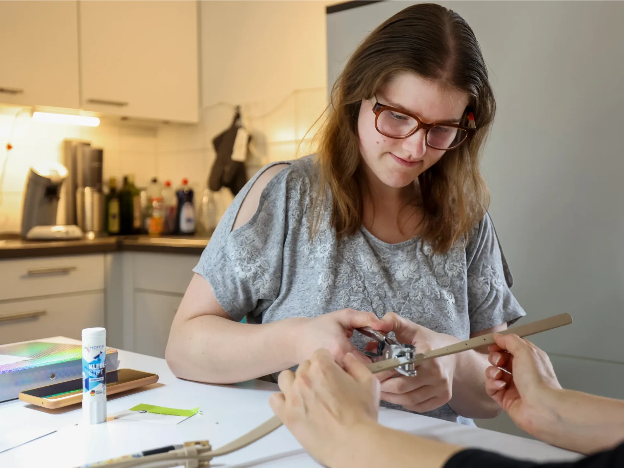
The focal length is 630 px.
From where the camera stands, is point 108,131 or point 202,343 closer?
point 202,343

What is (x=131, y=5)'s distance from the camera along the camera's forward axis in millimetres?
2947

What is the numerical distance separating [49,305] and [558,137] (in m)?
1.94

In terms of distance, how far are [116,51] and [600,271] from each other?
228 centimetres

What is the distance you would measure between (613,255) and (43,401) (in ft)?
4.31

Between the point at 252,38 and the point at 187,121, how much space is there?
53 cm

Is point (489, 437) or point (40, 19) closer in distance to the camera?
point (489, 437)

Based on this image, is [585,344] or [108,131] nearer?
[585,344]

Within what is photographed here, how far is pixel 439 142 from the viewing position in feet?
3.63

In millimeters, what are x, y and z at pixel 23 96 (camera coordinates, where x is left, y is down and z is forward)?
(1161, -554, 2593)

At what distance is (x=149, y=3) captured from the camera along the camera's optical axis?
3.03m

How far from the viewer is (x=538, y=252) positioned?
1.69 meters

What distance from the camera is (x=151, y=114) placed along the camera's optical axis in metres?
3.05

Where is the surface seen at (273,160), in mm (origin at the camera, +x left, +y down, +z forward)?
(183, -347, 3008)

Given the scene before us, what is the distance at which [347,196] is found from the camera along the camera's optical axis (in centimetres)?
117

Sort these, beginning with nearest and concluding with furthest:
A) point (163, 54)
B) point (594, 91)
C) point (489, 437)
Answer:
1. point (489, 437)
2. point (594, 91)
3. point (163, 54)

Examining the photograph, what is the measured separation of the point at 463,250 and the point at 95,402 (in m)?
0.72

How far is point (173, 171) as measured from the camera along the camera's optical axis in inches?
133

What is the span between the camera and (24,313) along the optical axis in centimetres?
240

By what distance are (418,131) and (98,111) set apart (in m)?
2.12

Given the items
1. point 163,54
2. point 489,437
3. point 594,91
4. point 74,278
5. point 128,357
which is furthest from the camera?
point 163,54

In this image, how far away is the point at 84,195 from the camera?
2.99 meters

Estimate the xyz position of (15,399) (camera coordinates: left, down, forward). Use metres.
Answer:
(0.45, 0.25, 0.97)
